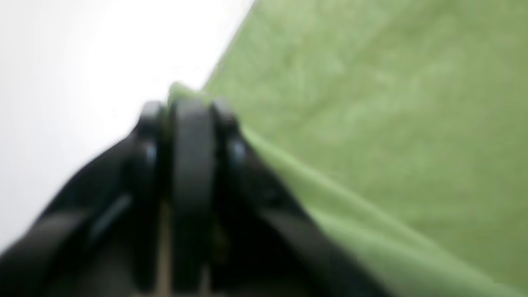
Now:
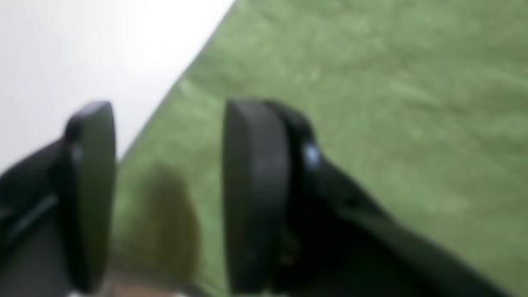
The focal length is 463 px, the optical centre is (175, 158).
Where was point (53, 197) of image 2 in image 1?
on the gripper
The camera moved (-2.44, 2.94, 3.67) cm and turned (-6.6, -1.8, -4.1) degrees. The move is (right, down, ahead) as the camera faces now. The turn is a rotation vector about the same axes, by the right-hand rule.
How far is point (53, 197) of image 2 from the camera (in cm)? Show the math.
Match in image 1: it moves with the camera, so can't triangulate
Depth by eye ≈ 8.3 cm
